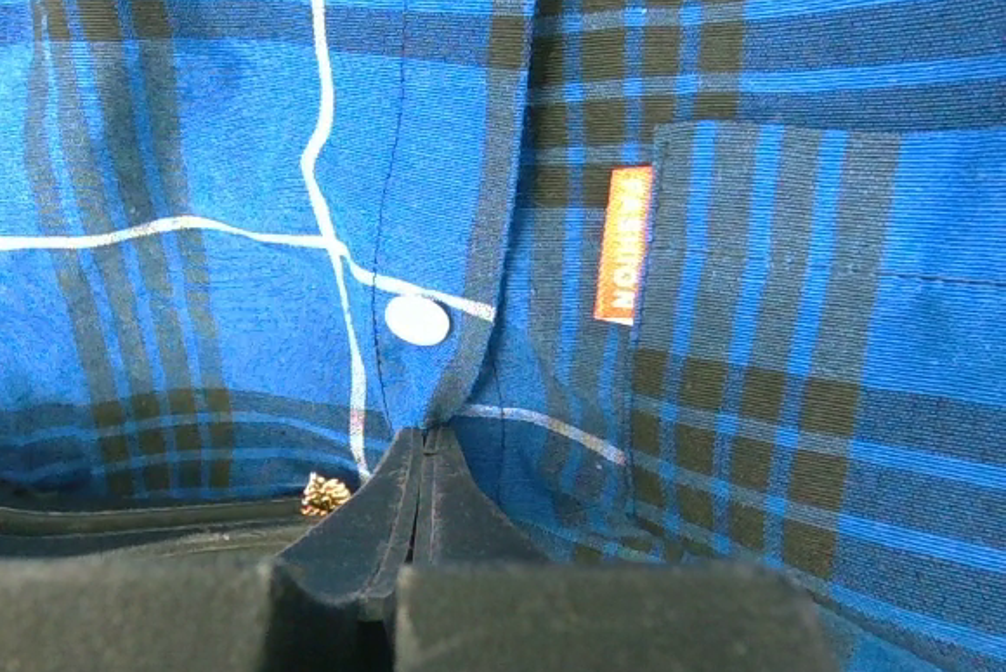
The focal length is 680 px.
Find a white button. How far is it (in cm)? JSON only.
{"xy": [417, 320], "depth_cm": 13.2}
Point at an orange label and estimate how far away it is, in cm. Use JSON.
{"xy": [625, 245], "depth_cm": 11.2}
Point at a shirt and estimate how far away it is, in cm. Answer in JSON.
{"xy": [156, 144], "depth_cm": 14.3}
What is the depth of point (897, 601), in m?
0.09
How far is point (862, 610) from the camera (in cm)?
9.5
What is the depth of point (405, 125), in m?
0.12
